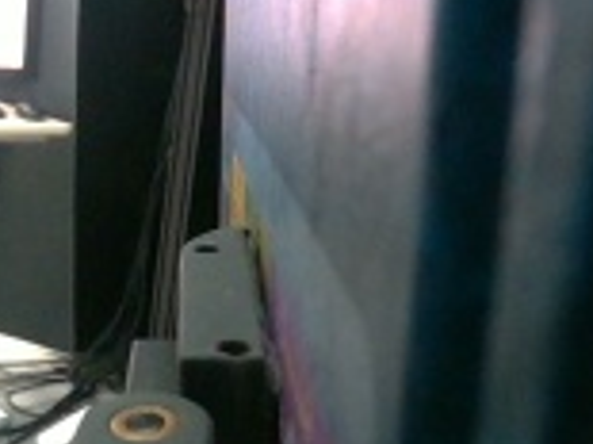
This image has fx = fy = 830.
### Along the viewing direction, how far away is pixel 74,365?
204.8 centimeters

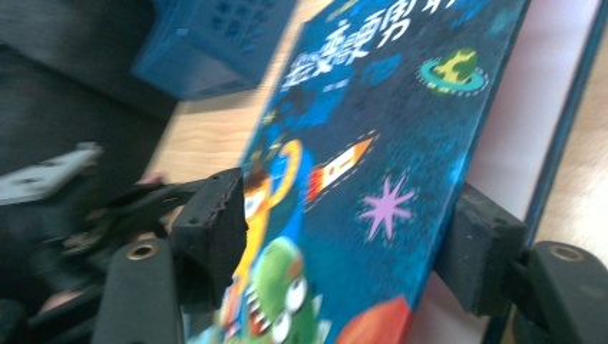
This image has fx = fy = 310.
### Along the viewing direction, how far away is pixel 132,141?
113.1 centimeters

